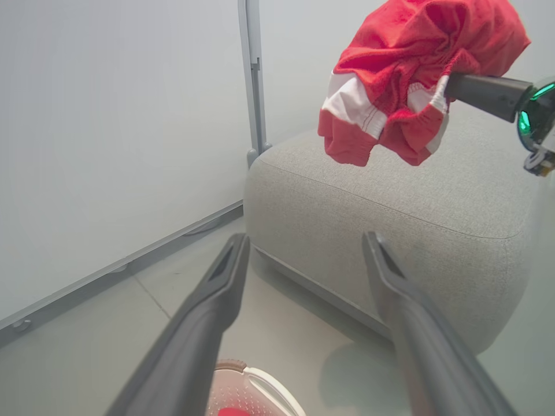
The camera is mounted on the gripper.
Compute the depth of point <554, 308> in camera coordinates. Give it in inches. 22.7 inches
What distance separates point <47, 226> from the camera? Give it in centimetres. 59.7 centimetres
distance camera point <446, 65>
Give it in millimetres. 168 millimetres
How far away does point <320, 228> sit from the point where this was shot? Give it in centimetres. 49.5 centimetres
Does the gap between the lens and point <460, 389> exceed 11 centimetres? nope
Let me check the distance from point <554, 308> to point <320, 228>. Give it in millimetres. 607 millimetres
